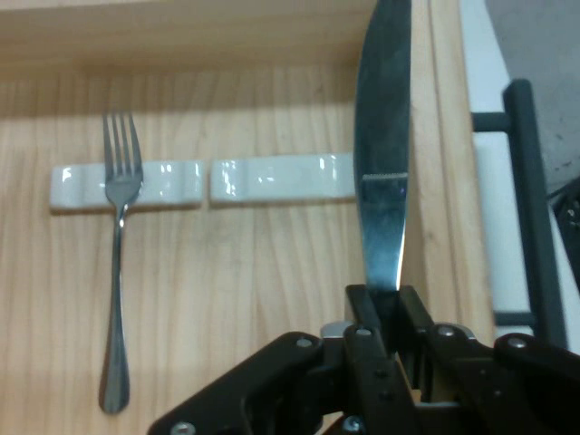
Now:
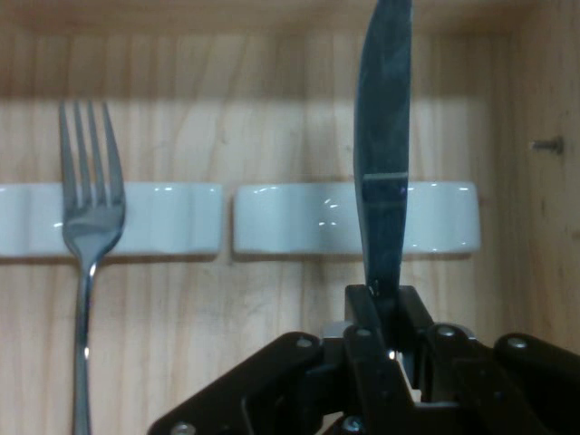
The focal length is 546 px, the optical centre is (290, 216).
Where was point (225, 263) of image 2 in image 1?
[205, 210]
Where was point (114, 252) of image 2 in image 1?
[137, 202]
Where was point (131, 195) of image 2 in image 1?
[147, 169]
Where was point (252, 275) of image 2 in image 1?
[223, 217]
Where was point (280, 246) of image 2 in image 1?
[239, 197]
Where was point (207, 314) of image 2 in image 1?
[195, 241]
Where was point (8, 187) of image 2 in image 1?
[72, 166]
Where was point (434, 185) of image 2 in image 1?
[335, 156]
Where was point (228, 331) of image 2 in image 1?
[208, 252]
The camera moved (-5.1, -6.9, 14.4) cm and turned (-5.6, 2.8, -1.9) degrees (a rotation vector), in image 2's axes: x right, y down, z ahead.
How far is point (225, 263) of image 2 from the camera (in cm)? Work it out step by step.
Match in image 1: (205, 210)
Lens distortion: small
With the camera's turn undone = (205, 210) rotated by (5.6, -2.8, 1.9) degrees = (178, 153)
Parallax in y = 153 - 263 = -110 px
Pixels from centre = 153 - 216 = -63 px
Depth = (focal length · move down - pixels from centre · move ahead) / parallax = (546 · (-6.9) - (-63) · 14.4) / (-110) = (-3767.4 - (-907.2)) / (-110) = -2860.2 / (-110) = 26.0 cm
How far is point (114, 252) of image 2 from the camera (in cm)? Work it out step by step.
Match in image 1: (137, 202)
Lens distortion: small
With the camera's turn undone = (137, 202) rotated by (5.6, -2.8, 1.9) degrees = (108, 142)
Parallax in y = 142 - 252 = -110 px
Pixels from centre = 142 - 216 = -74 px
Depth = (focal length · move down - pixels from centre · move ahead) / parallax = (546 · (-6.9) - (-74) · 14.4) / (-110) = (-3767.4 - (-1065.6)) / (-110) = -2701.8 / (-110) = 24.6 cm
